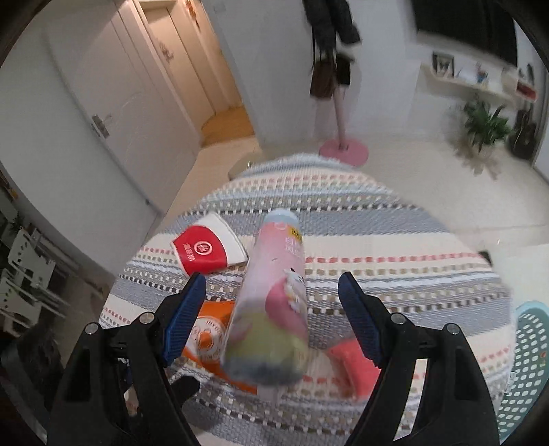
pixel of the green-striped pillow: Not in view.
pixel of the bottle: [275, 302]
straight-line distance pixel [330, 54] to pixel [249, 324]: 1272 mm.
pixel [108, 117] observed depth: 1005 mm.
